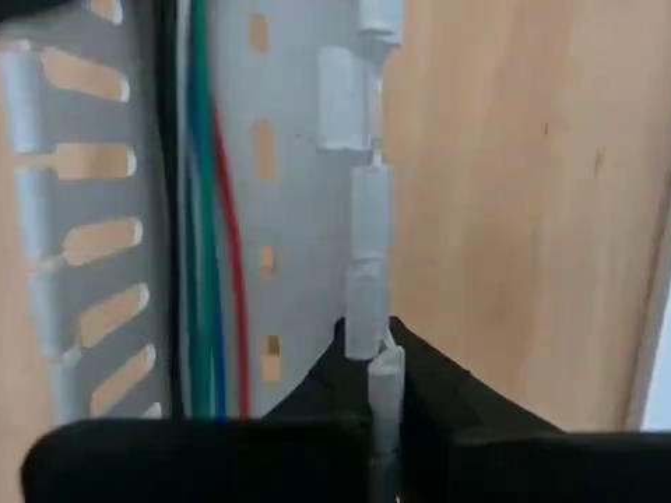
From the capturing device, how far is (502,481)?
46 mm

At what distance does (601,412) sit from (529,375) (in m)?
0.029

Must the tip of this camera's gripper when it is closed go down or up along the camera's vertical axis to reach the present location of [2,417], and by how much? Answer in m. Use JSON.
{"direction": "down", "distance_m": 0.041}

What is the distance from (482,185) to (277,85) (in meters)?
0.074

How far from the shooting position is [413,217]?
0.495 ft

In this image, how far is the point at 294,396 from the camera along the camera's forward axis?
0.219 feet

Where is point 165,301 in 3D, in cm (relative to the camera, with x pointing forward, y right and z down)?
(15.6, -5.9, 1.7)

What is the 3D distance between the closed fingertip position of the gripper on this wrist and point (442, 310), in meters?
0.053

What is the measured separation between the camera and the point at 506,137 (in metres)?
0.147

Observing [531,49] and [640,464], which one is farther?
[531,49]

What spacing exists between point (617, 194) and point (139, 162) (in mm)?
157

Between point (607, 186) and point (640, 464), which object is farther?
point (607, 186)

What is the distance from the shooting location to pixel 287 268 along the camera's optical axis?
14.9 cm

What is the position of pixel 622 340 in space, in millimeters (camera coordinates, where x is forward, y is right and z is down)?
(154, 98, 30)

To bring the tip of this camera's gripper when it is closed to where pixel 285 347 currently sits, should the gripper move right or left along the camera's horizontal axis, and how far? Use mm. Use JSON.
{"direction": "left", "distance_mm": 26}

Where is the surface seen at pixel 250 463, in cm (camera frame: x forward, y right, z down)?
(3.5, -0.7, 1.7)

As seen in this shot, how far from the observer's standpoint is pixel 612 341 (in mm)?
154

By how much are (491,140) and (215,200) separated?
0.092 meters

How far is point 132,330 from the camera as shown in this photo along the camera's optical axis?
14.9cm

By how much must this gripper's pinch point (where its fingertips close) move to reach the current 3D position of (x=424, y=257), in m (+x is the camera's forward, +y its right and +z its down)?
(0.043, 0.021, -0.018)

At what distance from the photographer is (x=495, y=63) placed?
0.145 meters

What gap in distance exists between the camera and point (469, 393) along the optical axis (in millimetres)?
68

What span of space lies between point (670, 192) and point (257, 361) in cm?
14.8

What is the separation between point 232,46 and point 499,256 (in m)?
0.110

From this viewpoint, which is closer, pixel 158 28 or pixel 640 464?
pixel 640 464
